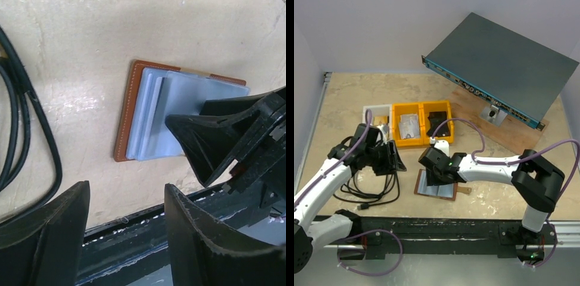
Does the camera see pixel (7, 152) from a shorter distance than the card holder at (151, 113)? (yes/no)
yes

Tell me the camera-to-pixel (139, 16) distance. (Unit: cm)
approx. 22.2 cm

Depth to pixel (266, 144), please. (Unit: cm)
approx. 18.7 cm

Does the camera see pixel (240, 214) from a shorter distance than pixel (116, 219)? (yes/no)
no

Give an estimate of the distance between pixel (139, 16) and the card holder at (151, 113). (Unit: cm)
approx. 8.8 cm

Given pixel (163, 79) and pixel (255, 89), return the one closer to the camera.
pixel (163, 79)

